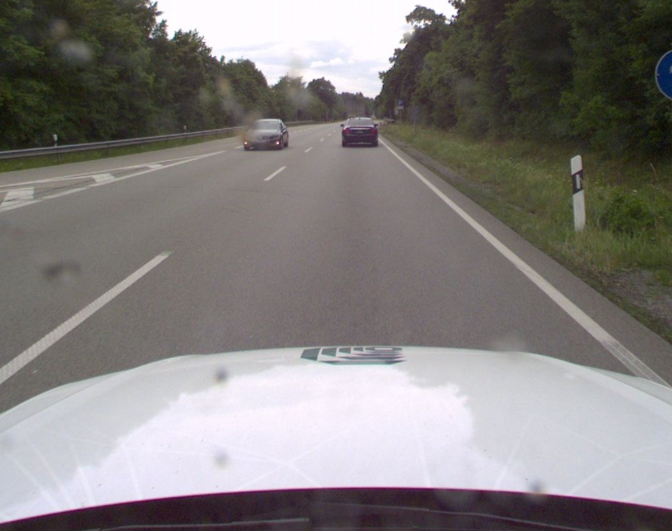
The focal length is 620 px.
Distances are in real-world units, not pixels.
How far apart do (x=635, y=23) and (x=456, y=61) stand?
3358 centimetres

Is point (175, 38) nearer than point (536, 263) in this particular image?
No

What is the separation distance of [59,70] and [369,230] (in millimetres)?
26297

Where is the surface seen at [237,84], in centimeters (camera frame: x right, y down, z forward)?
(-1254, -2251, 7604)

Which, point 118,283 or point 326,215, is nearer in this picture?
point 118,283

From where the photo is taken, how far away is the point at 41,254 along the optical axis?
7.22 metres

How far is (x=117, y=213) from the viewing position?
1016 centimetres

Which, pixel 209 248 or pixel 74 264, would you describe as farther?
pixel 209 248

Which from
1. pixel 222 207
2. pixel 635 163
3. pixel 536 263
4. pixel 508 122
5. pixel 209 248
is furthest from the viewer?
pixel 508 122

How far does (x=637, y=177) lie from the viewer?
12.9m

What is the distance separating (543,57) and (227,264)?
18117mm

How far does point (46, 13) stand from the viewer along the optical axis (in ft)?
101

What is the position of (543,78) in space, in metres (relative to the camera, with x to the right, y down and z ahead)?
(8.33, -7.30, 23.71)

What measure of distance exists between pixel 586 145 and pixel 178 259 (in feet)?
51.5

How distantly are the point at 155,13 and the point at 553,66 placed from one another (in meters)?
28.1

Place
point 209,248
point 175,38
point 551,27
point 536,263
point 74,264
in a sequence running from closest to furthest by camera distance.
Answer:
point 536,263, point 74,264, point 209,248, point 551,27, point 175,38

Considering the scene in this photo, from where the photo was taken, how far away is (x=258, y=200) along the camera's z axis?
11478 millimetres

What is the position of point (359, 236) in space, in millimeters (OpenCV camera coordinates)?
(302, -386, 7925)

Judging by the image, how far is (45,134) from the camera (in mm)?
28872

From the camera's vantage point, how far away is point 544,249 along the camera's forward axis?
23.1ft

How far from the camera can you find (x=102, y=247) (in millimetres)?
7577

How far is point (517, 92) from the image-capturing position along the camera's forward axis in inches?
983

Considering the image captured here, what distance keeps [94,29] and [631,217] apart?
31.6 meters
